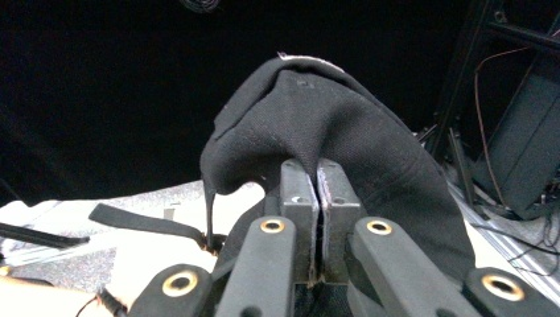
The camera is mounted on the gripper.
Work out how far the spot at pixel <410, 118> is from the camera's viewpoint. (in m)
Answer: 1.403 m.
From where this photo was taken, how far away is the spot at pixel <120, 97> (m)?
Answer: 0.996 m.
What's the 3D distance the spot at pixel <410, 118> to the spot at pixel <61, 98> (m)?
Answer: 1.441 m.
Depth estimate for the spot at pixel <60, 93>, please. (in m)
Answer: 0.940 m.
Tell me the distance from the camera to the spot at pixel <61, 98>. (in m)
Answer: 0.951 m.
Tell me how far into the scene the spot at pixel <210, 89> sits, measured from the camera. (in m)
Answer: 1.062 m.
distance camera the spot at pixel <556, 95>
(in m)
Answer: 0.997 m.
